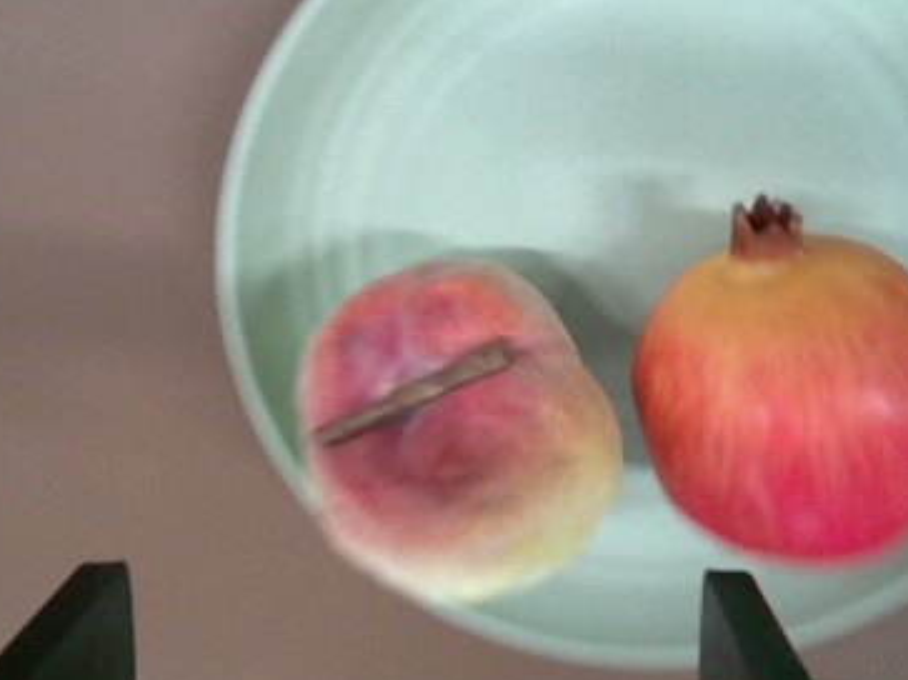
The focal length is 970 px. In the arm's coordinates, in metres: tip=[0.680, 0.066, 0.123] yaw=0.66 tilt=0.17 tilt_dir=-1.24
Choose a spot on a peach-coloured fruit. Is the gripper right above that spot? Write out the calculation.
Peach-coloured fruit: pixel (461, 426)
Going straight down, the gripper lands at: (448, 453)
Offset right in the image ≈ 0.003 m
Offset up in the image ≈ 0.005 m
Image right, in the arm's axes = (cos(yaw), sin(yaw)) = (cos(0.66), sin(0.66)) = (0.790, 0.613)
Image up, in the arm's axes = (-sin(yaw), cos(yaw)) = (-0.613, 0.790)
Move = offset right × image right + offset up × image up = 0.003 × (0.790, 0.613) + 0.005 × (-0.613, 0.790) = (-0.001, 0.006) m
Target = tip + move = (0.680, 0.066) + (-0.001, 0.006) = (0.679, 0.072) m
Length of the move = √((-0.001)² + 0.006²) = 0.006 m
Lined up (within 0.02 m)? 0.006 < 0.02, so yes
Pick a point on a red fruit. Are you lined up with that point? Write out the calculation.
Red fruit: pixel (801, 398)
Going straight down, the gripper lands at: (448, 453)
Offset right in the image ≈ 0.076 m
Offset up in the image ≈ 0.010 m
Image right, in the arm's axes = (cos(yaw), sin(yaw)) = (cos(0.66), sin(0.66)) = (0.790, 0.613)
Image up, in the arm's axes = (-sin(yaw), cos(yaw)) = (-0.613, 0.790)
Move = offset right × image right + offset up × image up = 0.076 × (0.790, 0.613) + 0.010 × (-0.613, 0.790) = (0.054, 0.054) m
Target = tip + move = (0.680, 0.066) + (0.054, 0.054) = (0.734, 0.120) m
Length of the move = √(0.054² + 0.054²) = 0.076 m
Lined up (within 0.02 m)? 0.076 ≥ 0.02, so no
